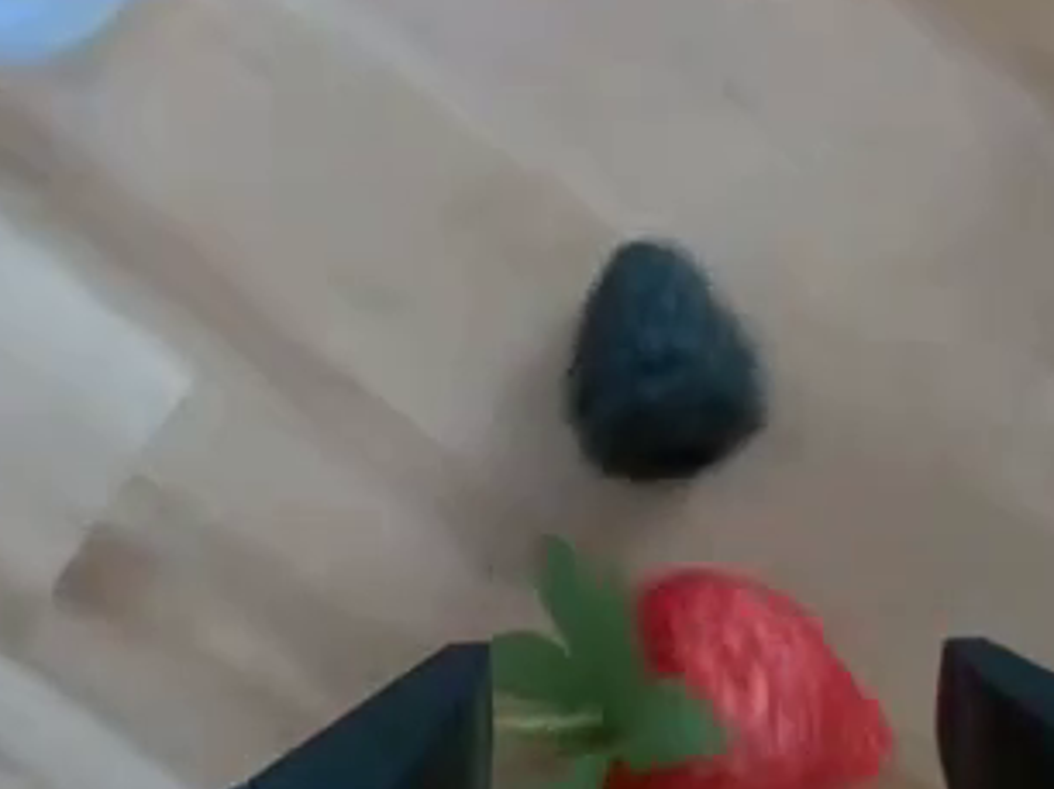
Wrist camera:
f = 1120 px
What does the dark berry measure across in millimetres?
21 mm.
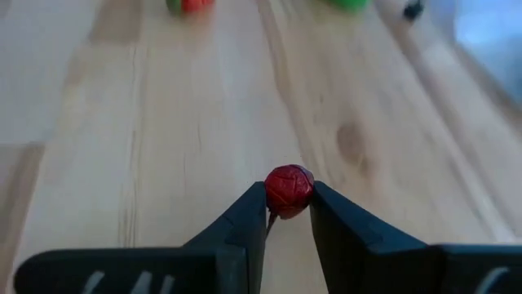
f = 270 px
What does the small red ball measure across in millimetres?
17 mm.
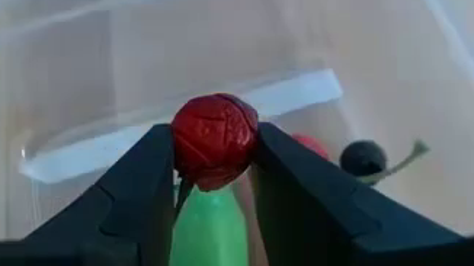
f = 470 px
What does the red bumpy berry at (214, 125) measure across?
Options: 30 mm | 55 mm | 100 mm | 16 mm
16 mm
